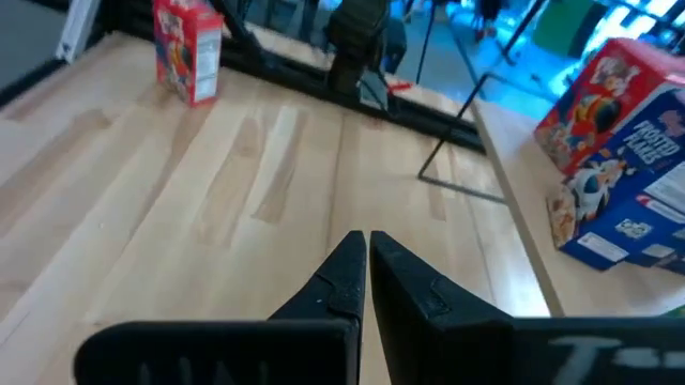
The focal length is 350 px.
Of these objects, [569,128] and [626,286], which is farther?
[569,128]

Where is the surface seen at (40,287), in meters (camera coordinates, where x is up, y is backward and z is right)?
(-0.076, -0.270, -0.236)

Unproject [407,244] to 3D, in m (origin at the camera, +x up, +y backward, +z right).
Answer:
(-0.067, -0.431, 0.082)

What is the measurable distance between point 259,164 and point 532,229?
1.027 feet

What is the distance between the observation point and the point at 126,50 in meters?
0.52

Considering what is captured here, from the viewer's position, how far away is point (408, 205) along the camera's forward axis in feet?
1.58

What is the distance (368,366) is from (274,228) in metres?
0.17

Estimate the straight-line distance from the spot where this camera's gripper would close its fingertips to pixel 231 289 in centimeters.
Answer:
24.9

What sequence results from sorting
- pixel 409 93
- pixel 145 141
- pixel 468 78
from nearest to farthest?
pixel 145 141 → pixel 409 93 → pixel 468 78

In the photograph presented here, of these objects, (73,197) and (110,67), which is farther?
(110,67)

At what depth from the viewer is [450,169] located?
57.9 centimetres

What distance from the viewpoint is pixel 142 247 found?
1.045ft

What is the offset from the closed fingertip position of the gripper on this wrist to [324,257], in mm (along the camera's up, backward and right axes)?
(-54, -269, -28)

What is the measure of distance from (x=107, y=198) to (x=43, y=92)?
0.19m

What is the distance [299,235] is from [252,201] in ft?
0.22

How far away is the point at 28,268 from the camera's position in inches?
10.85

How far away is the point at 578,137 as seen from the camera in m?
0.36

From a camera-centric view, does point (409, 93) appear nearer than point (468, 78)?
Yes

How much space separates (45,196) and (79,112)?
0.13 meters

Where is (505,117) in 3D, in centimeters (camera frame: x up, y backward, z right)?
(9.1, -42.6, 20.3)

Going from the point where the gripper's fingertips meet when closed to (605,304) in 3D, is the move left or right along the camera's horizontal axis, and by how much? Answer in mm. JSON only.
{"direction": "right", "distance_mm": 182}

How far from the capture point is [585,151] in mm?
346

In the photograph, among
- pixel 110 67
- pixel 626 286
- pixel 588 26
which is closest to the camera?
pixel 626 286

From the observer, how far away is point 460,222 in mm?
493

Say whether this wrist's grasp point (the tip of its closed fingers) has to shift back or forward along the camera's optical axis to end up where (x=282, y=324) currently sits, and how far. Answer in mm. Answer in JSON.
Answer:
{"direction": "back", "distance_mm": 72}

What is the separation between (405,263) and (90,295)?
30.0 centimetres

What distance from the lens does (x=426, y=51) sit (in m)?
3.41
